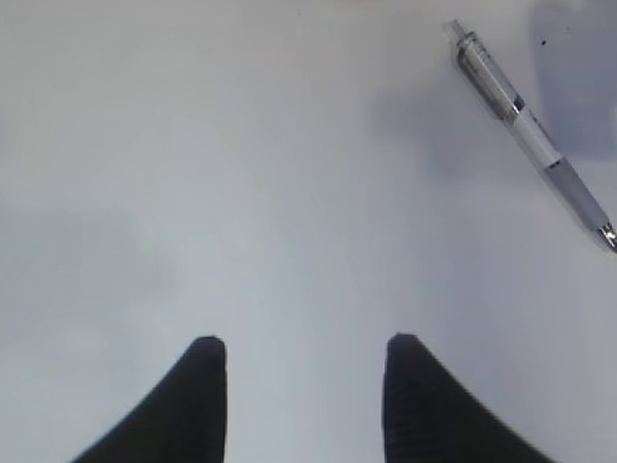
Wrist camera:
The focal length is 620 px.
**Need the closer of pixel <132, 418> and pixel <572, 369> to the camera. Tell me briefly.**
Pixel <132, 418>, I think.

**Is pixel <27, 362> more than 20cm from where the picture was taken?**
Yes.

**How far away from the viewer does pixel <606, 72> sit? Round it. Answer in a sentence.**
That's 34cm.

